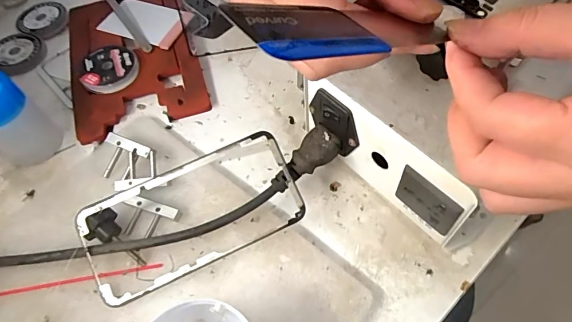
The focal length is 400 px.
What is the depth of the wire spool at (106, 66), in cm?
35.1
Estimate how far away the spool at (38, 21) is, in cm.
40.1
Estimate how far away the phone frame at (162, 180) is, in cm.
27.3
